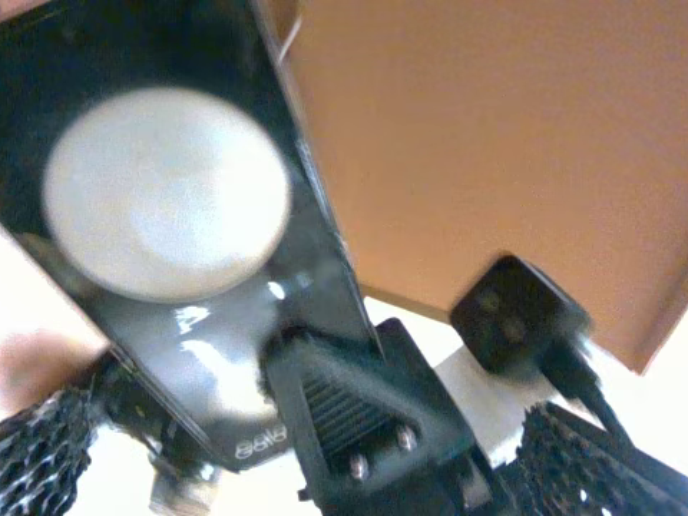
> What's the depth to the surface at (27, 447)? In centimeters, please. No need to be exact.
7
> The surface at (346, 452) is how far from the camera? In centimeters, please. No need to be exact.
16
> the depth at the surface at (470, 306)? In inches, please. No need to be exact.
8
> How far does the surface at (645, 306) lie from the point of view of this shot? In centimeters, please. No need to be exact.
87
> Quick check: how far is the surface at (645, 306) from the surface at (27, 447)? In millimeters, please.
994
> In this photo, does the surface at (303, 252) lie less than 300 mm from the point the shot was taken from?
yes
